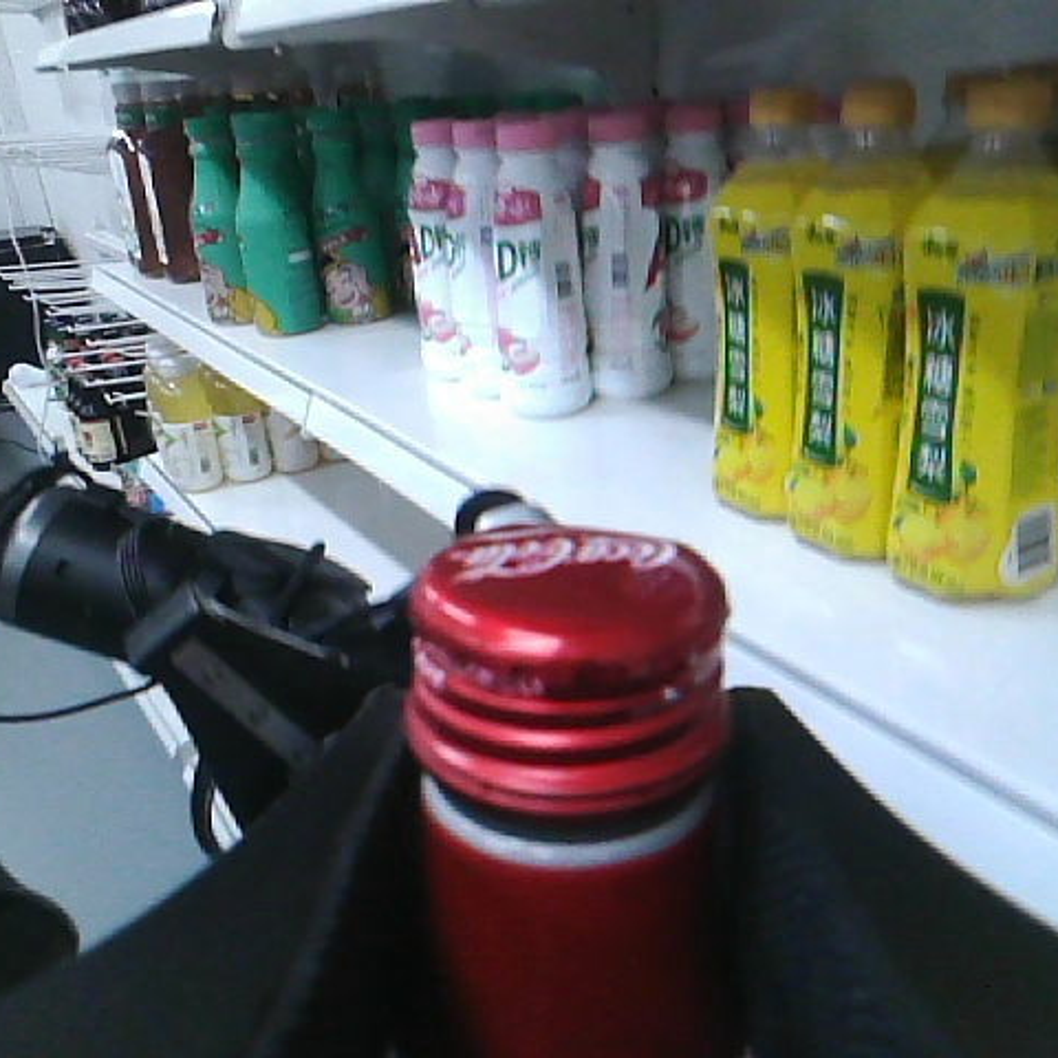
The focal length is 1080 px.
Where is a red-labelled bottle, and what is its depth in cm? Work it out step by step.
Position in the image: (567, 704)
Edge pixels: (424, 799), (711, 789)
Size in the image = sqrt((711 - 424)^2 + (799 - 789)^2) = 287 px
Actual size: about 2.5 cm
Depth = focal length * actual size / size in the image = 1080 * 2.5 / 287 = 9.4 cm
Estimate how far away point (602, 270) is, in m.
0.732
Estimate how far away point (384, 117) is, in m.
1.083
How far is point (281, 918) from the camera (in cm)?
7.3
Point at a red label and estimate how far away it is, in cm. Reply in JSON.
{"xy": [519, 203], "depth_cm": 70.2}
